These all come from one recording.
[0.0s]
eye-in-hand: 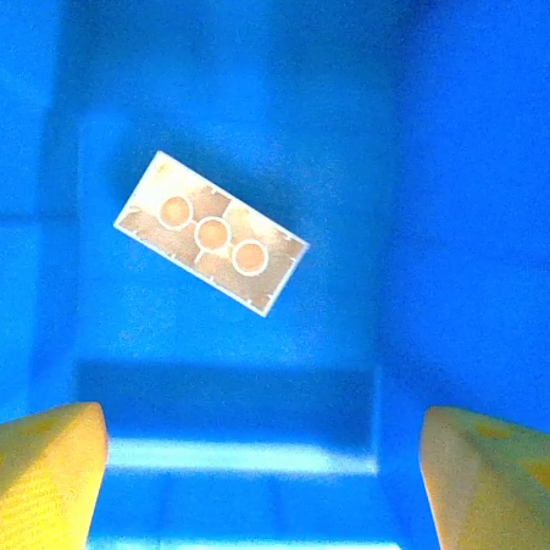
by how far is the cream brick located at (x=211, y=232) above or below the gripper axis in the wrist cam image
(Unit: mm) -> up: 2
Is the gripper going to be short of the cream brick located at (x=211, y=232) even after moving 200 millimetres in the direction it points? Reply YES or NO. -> NO
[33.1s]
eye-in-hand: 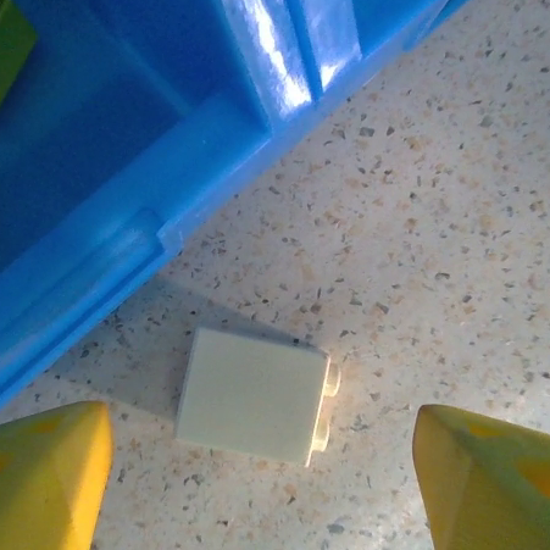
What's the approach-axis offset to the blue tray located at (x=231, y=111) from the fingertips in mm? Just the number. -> 28
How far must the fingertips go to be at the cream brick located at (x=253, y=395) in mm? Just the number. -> 37
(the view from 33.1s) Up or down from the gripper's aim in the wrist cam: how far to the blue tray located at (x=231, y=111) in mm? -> up: 56
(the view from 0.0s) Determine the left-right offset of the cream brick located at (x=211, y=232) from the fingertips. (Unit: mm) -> left: 19
